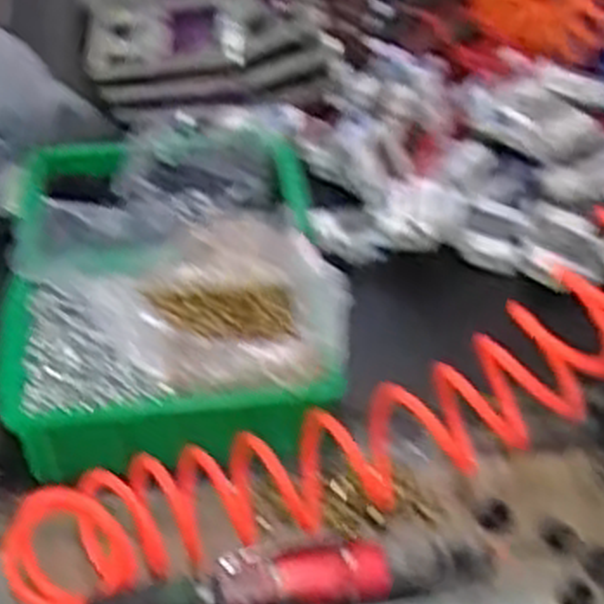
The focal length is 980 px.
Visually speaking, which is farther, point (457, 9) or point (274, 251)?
point (457, 9)

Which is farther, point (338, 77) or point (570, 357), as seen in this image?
point (338, 77)

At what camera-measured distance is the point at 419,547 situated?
0.662m

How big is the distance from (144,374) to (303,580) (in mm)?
194

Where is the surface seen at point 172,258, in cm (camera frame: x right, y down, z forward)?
(-10.5, -3.5, 79.9)

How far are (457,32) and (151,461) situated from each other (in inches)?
25.54

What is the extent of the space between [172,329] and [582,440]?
1.072 feet

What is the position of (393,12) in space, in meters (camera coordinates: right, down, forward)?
(0.090, -0.283, 0.997)

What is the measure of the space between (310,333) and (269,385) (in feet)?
0.166

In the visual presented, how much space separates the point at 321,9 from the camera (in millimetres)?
1050

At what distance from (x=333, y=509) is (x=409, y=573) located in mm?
96

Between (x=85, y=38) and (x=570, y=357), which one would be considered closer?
(x=570, y=357)

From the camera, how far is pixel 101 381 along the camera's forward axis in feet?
2.352

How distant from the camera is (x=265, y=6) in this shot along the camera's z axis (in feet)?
3.419

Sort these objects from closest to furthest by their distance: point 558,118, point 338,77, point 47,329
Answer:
point 47,329, point 558,118, point 338,77

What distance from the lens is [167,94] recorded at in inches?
38.37

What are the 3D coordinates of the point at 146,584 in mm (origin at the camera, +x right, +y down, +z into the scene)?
(-104, 189, 646)

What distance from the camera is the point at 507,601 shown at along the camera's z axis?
0.644 m

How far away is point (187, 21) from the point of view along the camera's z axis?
1.102m

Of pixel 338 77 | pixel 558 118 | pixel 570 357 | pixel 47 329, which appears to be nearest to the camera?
pixel 570 357

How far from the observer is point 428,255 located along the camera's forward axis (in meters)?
0.876

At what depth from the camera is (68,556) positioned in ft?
2.237

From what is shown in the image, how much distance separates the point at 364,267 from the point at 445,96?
0.727 ft
